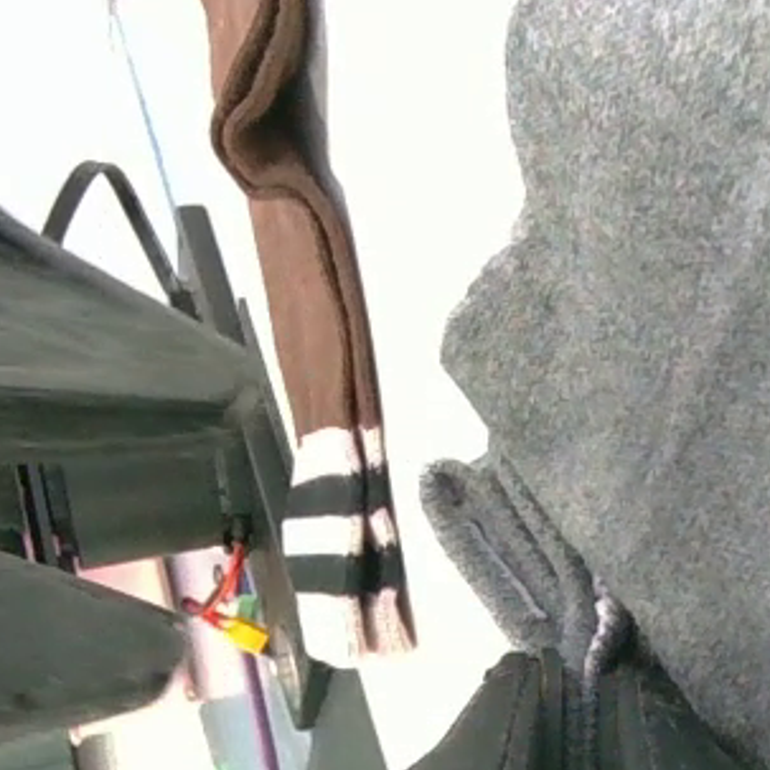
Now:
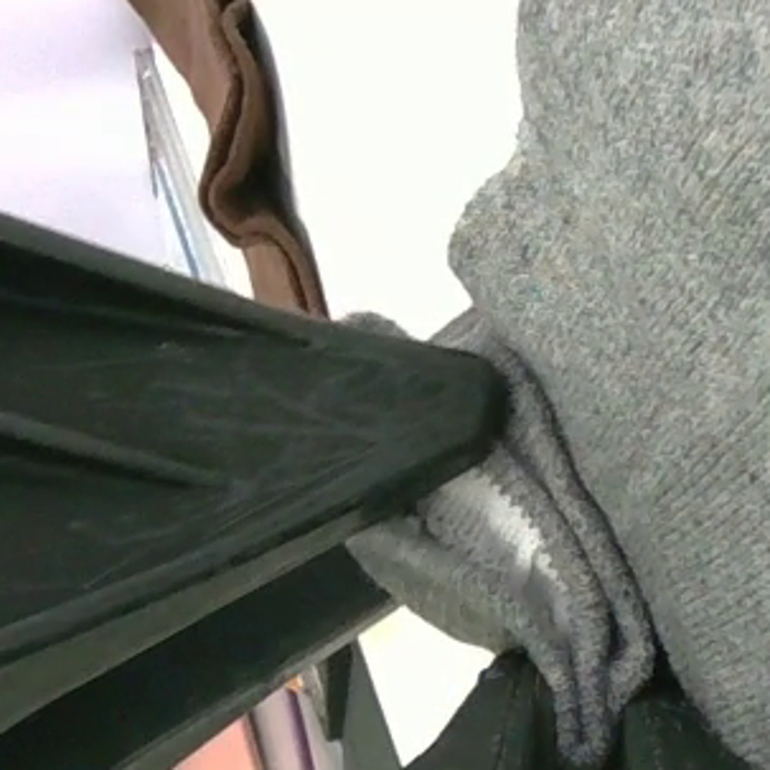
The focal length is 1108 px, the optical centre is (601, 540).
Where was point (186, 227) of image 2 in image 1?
[151, 100]
